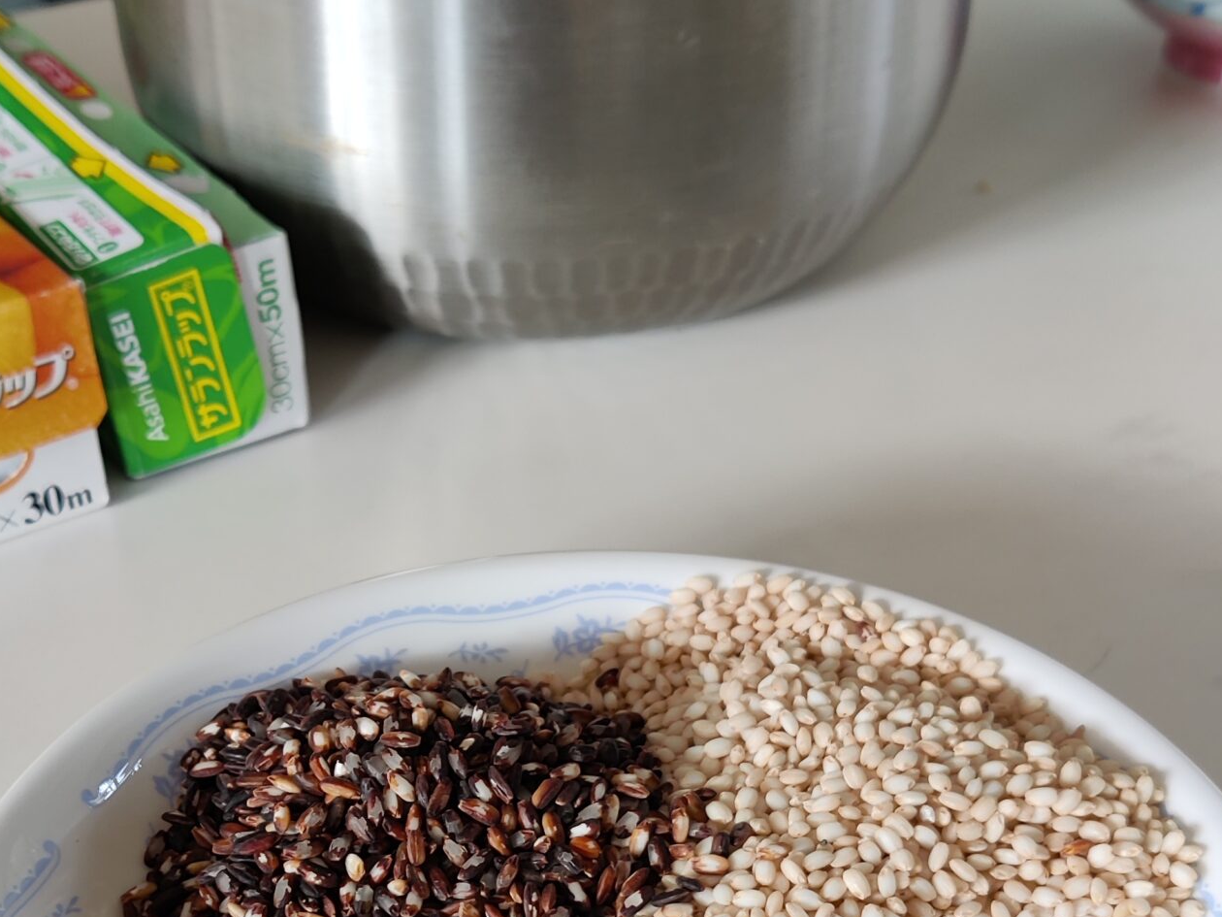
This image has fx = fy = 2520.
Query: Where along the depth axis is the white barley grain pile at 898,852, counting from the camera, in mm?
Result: Around 407mm.
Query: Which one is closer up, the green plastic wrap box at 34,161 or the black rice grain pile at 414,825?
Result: The black rice grain pile.
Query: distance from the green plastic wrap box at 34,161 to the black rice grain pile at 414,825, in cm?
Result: Around 19.3cm.
